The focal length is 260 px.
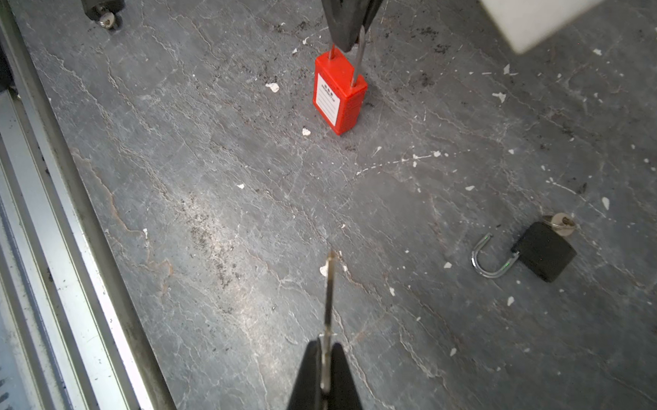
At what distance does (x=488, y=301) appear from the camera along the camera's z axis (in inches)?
7.72

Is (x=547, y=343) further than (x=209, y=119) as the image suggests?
No

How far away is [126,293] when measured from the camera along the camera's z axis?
0.712 feet

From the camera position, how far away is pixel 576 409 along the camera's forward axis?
0.182 metres

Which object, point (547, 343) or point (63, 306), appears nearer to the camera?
point (547, 343)

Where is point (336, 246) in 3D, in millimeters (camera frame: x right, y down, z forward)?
(6, 32, 208)

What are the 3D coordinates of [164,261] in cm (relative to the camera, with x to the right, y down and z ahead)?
(-13.9, 4.5, 21.4)

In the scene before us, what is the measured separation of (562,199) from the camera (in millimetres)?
206

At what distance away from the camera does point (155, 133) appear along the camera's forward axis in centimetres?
23.4

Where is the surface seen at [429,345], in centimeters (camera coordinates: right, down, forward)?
(7.6, 9.9, 19.3)

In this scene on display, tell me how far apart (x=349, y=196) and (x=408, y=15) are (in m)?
0.169

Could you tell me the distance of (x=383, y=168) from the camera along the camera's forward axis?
0.217 meters

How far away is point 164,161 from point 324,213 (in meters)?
0.151

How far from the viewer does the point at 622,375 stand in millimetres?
184

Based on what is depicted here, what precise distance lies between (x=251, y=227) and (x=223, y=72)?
0.140m

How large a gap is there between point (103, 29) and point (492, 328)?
43.7 cm

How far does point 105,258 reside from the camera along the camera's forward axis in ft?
0.725

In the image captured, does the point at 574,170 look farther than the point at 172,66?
No

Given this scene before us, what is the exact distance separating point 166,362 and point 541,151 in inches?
13.46

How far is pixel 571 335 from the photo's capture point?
7.47 inches

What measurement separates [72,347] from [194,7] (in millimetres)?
310
